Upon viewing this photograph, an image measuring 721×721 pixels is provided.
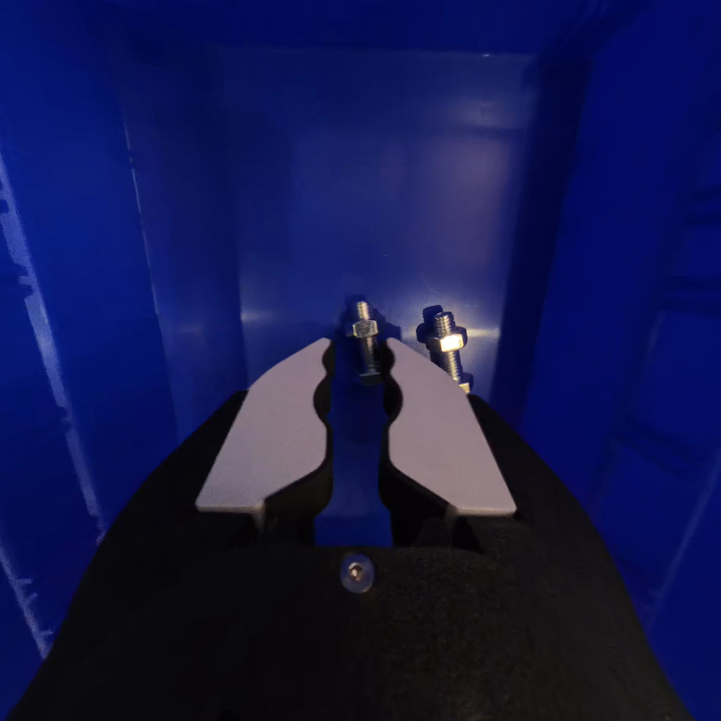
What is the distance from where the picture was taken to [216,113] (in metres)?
0.123

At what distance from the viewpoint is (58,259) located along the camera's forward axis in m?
0.100

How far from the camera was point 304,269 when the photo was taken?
0.140 meters

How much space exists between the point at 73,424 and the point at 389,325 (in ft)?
0.424

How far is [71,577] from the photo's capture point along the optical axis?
0.109m

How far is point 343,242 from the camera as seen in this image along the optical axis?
0.449 feet

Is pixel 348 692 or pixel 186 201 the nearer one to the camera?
pixel 348 692

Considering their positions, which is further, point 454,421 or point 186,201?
point 186,201

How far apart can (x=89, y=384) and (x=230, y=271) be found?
0.230ft

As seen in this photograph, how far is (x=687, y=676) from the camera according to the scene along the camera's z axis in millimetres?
89

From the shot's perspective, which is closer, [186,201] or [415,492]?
[415,492]

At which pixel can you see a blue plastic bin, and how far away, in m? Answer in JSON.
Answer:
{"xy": [351, 175], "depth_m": 0.129}

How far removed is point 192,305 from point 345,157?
0.096 meters

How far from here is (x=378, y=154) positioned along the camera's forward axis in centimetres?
12.7

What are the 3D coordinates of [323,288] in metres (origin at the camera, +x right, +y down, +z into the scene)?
(-0.018, -0.034, 0.143)

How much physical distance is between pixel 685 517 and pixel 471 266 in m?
0.112

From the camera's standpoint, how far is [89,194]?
0.357 feet

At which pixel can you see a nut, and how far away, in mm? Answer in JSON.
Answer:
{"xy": [448, 343], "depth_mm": 133}

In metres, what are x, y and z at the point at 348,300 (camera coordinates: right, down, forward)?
(-0.006, -0.029, 0.145)
